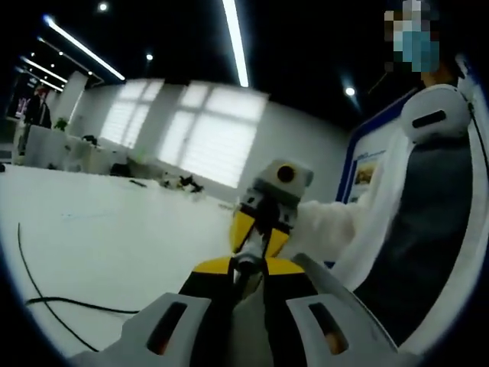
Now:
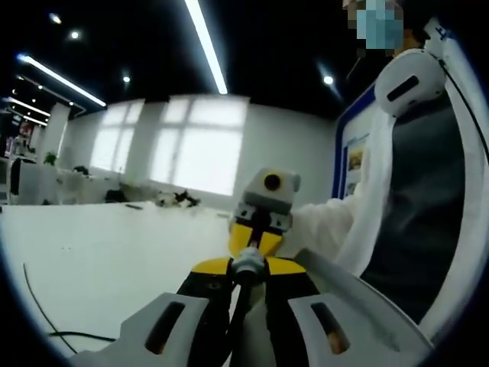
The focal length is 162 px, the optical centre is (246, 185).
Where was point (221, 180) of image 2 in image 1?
[228, 170]
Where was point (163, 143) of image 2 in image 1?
[176, 125]
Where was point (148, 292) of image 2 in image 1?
[143, 272]
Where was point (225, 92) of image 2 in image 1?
[245, 85]
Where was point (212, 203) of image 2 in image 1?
[216, 193]
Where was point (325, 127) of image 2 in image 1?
[339, 136]
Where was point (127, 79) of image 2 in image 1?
[150, 58]
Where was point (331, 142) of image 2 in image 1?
[343, 152]
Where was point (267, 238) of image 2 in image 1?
[276, 237]
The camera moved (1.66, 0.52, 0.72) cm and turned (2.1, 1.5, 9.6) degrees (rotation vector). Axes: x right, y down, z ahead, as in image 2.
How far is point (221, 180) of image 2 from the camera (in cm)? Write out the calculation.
In image 1: (228, 170)
Lens distortion: small
With the camera's turn undone = (228, 170) rotated by (-2.1, -1.5, -9.6) degrees = (222, 179)
Parallax in x = 222 - 221 = 1 px, too small to triangulate
Estimated depth: about 243.5 cm
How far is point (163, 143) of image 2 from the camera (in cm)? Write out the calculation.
In image 1: (176, 125)
Lens distortion: too large to triangulate
Estimated depth: about 244.8 cm
